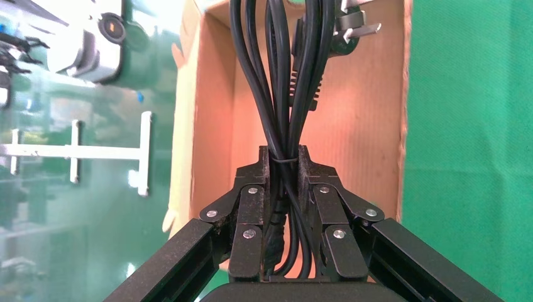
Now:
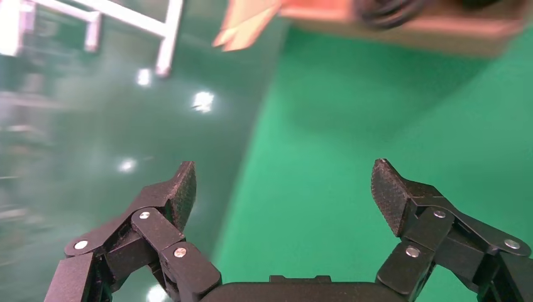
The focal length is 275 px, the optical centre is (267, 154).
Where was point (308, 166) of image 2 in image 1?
out of view
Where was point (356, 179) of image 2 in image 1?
out of view
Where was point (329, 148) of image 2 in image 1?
out of view
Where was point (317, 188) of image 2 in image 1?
out of view
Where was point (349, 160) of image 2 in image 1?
out of view
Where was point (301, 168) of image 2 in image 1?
out of view
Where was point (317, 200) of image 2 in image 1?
out of view
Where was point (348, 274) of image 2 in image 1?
out of view
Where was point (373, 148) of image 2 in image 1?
out of view
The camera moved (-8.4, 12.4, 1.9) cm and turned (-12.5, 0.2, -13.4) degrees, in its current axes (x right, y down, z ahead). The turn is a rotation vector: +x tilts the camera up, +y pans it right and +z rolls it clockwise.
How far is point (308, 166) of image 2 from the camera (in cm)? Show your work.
Match in image 1: out of view, so can't triangulate
Estimated depth ≈ 30.9 cm
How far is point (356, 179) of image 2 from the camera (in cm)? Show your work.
Match in image 1: out of view, so can't triangulate
Estimated depth ≈ 27.7 cm
